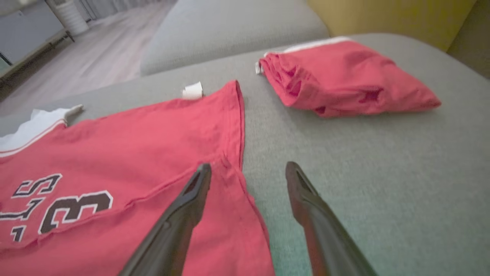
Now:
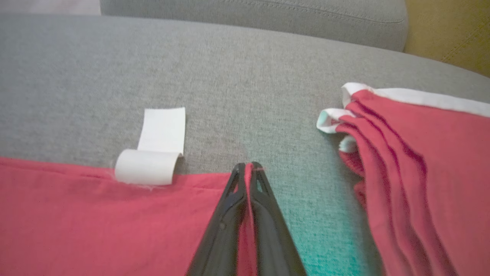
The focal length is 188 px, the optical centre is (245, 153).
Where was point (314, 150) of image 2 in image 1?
[255, 79]
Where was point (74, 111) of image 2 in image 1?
[156, 94]
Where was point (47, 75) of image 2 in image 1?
[139, 90]
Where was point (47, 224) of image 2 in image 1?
[159, 115]
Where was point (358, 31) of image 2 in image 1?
[292, 42]
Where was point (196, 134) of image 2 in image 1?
[206, 87]
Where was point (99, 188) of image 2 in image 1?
[174, 104]
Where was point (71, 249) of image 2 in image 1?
[170, 116]
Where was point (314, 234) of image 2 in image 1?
[257, 98]
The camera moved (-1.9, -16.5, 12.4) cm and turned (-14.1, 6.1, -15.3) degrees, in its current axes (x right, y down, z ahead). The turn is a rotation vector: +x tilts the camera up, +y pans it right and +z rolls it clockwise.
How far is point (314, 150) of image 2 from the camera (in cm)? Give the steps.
In image 1: (255, 79)
Lens distortion: small
Corrected for the turn = (255, 79) rotated by (14.1, -6.1, 15.3) degrees = (264, 23)
Parallax in y = 23 - 150 = -127 px
Pixels from centre = 23 - 153 = -130 px
Depth = (focal length × move down - pixels from centre × move ahead) / parallax = (188 × (-16.5) - (-130) × 12.4) / (-127) = (-3102 - (-1612)) / (-127) = -1490 / (-127) = 11.7 cm
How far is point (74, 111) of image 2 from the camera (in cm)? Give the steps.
In image 1: (156, 94)
Lens distortion: too large to triangulate
Depth ≈ 11.5 cm
